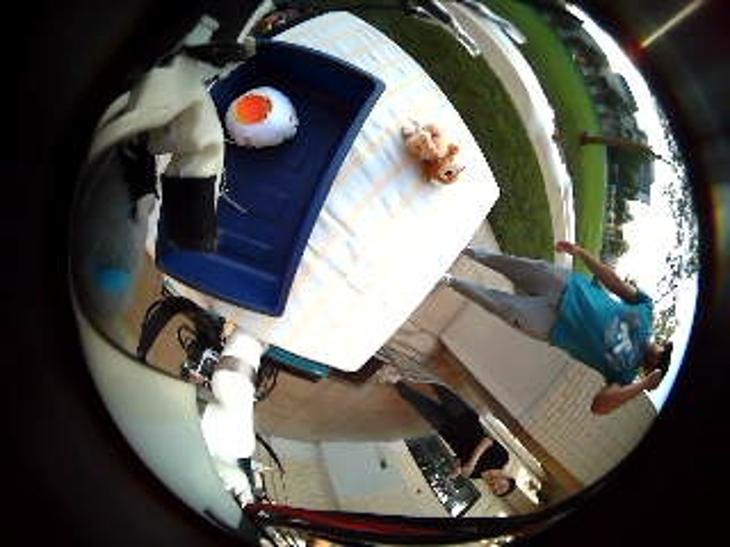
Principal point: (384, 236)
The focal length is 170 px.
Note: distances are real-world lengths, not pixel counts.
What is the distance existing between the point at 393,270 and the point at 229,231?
1.137 feet

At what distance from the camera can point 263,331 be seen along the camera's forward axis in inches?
12.57

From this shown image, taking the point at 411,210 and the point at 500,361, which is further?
the point at 500,361

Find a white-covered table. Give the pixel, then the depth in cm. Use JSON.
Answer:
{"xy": [393, 245], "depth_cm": 37.4}

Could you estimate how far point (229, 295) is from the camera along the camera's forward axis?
197 millimetres

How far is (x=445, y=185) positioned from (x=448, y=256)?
0.604 feet

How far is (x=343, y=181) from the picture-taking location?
30.1 centimetres

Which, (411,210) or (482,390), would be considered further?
(482,390)

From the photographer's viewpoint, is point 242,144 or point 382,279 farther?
point 382,279

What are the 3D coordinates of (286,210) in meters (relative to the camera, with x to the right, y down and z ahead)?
(-0.165, -0.071, 0.276)

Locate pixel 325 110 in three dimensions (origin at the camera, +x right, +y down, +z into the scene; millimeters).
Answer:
(-99, -255, 246)

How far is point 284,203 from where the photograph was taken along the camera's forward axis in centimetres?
27.2

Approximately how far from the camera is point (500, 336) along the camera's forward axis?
1.24 m

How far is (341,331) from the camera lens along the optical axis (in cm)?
38.6

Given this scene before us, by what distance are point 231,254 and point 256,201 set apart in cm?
11.1

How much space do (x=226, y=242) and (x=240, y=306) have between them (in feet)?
0.43

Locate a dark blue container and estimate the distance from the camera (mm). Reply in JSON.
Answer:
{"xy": [270, 229], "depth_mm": 274}

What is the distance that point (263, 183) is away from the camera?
0.815 ft

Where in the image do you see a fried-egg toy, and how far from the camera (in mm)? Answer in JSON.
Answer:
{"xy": [263, 117], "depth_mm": 166}

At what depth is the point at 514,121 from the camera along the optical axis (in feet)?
4.09
